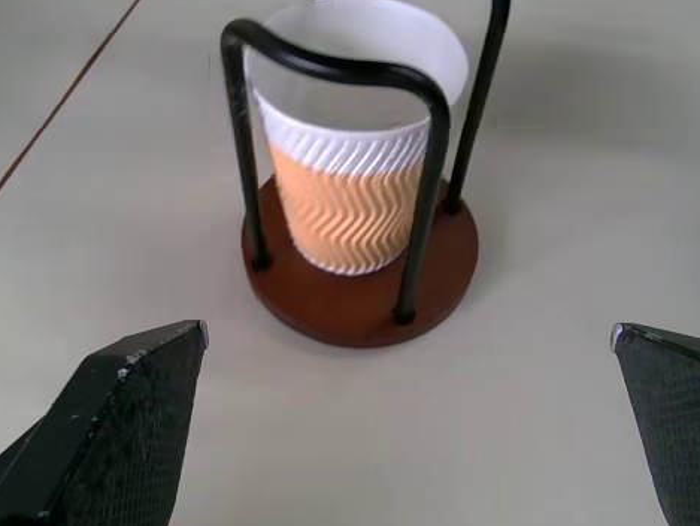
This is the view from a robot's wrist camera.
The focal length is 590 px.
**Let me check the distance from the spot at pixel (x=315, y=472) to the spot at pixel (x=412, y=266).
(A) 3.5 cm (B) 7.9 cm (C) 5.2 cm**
B

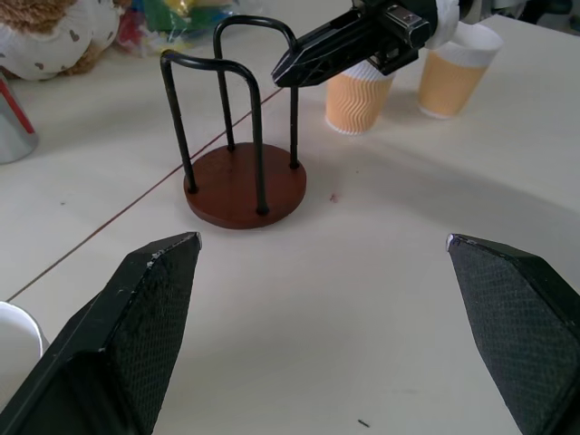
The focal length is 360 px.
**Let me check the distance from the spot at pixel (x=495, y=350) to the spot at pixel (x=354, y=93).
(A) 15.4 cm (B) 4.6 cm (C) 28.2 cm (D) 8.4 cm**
C

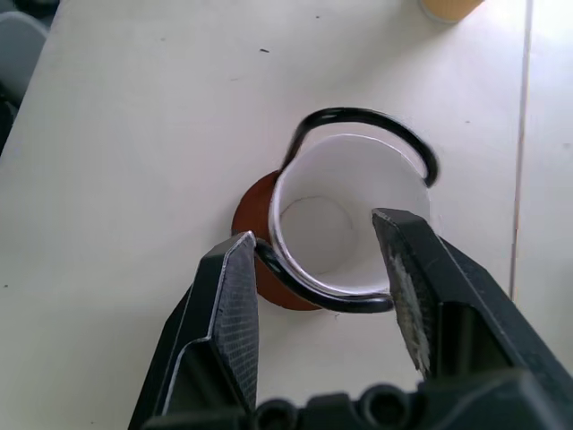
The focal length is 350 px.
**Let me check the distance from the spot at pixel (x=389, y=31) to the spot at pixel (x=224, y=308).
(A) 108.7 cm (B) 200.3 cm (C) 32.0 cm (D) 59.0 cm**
C

